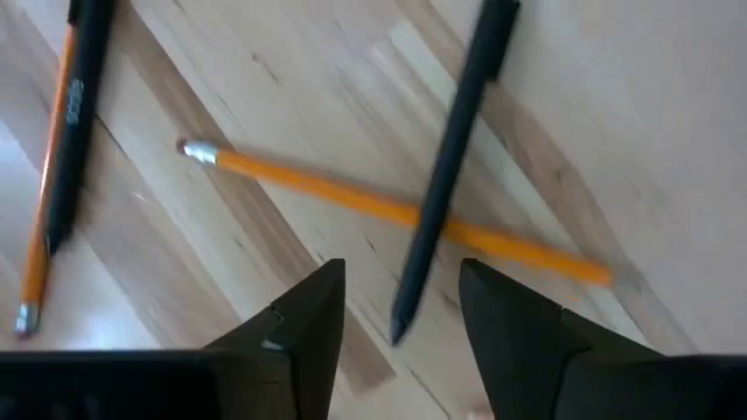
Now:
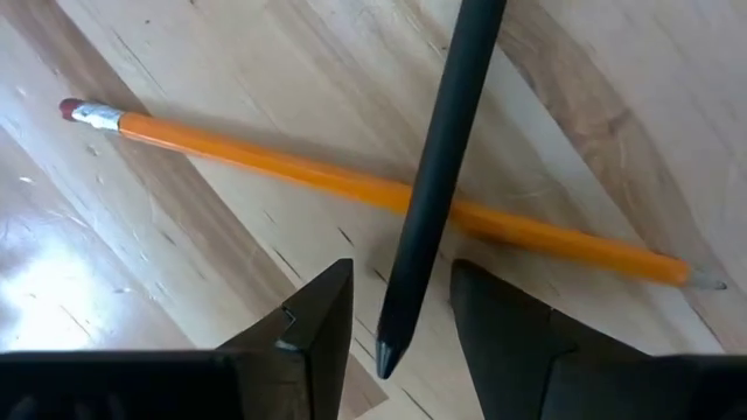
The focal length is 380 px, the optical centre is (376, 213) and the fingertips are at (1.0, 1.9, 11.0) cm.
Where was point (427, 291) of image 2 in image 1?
[428, 286]
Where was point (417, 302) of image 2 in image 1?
[417, 291]
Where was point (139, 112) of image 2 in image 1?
[227, 148]
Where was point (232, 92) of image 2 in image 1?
[296, 139]
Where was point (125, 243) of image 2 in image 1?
[205, 247]
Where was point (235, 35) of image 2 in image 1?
[301, 101]
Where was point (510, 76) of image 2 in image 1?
[489, 137]
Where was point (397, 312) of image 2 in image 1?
[404, 298]
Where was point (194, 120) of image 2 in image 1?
[267, 157]
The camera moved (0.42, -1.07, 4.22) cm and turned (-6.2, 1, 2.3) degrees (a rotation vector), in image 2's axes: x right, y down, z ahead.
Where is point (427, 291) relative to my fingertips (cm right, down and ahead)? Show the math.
In image 1: (428, 286)
Lens distortion: small
Without the rotation = (428, 286) rotated by (6.2, -1, -2.3) degrees = (423, 242)
Disparity in y = 242 - 291 = -49 px
Pixels from centre = 242 - 213 = 29 px
Depth = (focal length · move down - pixels from centre · move ahead) / disparity = (380 · (-1.07) - 29 · 4.22) / (-49) = (-406.6 - 122.38) / (-49) = -528.98 / (-49) = 10.8 cm
Right of the camera = (x - centre x) · depth / focal length = (427 - 376) · 10.8 / 380 = 1.4 cm
Down from the camera = (y - centre y) · depth / focal length = (291 - 213) · 10.8 / 380 = 2.2 cm
From the fingertips = (right, down, depth) - fingertips = (1.4, 2.2, 10.8) - (1.0, 1.9, 11.0) = (0.4, 0.3, -0.2) cm
If I closed now, would that point be between the fingertips? yes
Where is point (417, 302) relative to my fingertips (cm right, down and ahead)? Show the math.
In image 1: (417, 291)
Lens distortion: small
Without the rotation = (417, 291) rotated by (6.2, -1, -2.3) degrees = (412, 247)
Disparity in y = 247 - 302 = -55 px
Pixels from centre = 247 - 213 = 34 px
Depth = (focal length · move down - pixels from centre · move ahead) / disparity = (380 · (-1.07) - 34 · 4.22) / (-55) = (-406.6 - 143.48) / (-55) = -550.08 / (-55) = 10.0 cm
Right of the camera = (x - centre x) · depth / focal length = (417 - 376) · 10.0 / 380 = 1.1 cm
Down from the camera = (y - centre y) · depth / focal length = (302 - 213) · 10.0 / 380 = 2.3 cm
From the fingertips = (right, down, depth) - fingertips = (1.1, 2.3, 10.0) - (1.0, 1.9, 11.0) = (0.1, 0.4, -1.0) cm
If I closed now, would that point be between the fingertips? yes
